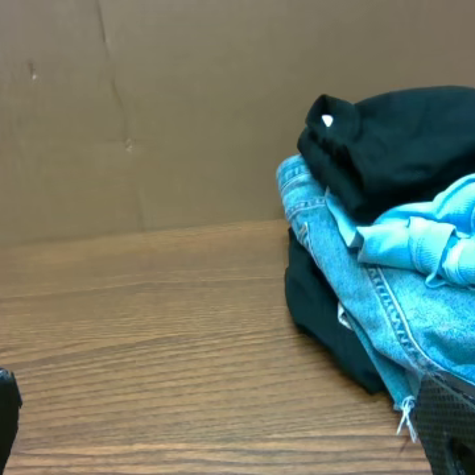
Q1. Question for the scene: gripper goes 24 cm ahead in its facing direction — is the dark fabric near (414, 137) still beyond it? Return a boolean.
A1. True

Q2. Tell me if the dark fabric near (414, 137) is further right than the fingers. Return a boolean.
A2. True

